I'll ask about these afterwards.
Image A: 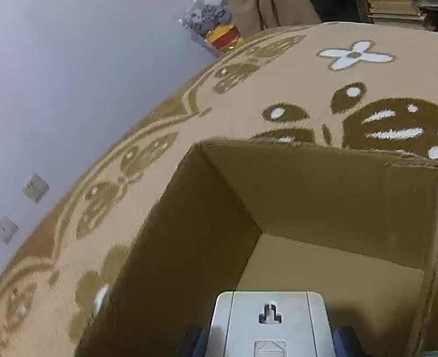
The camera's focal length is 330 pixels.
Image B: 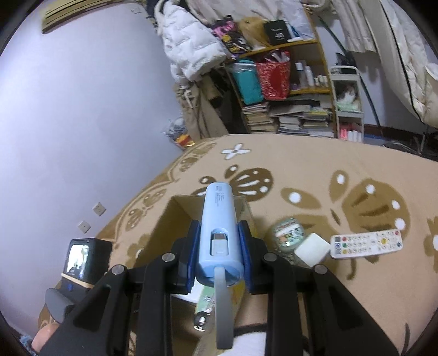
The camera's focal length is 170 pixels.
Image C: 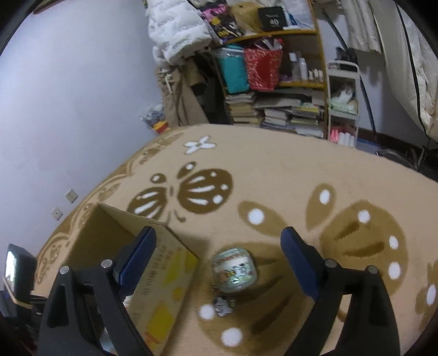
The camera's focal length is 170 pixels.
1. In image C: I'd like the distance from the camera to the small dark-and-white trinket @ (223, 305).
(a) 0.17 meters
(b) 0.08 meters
(a)
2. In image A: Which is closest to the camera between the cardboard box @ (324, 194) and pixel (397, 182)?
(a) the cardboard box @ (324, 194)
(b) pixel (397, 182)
(b)
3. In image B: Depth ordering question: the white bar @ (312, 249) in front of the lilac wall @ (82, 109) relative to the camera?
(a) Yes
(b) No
(a)
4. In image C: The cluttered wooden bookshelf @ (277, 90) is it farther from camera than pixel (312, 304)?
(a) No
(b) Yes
(b)
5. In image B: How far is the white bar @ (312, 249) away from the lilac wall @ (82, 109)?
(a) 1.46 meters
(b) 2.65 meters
(a)
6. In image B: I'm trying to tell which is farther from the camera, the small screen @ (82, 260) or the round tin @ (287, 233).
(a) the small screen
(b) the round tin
(b)
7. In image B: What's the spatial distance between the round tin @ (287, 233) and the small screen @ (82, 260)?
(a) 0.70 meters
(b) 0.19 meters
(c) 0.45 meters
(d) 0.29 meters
(d)
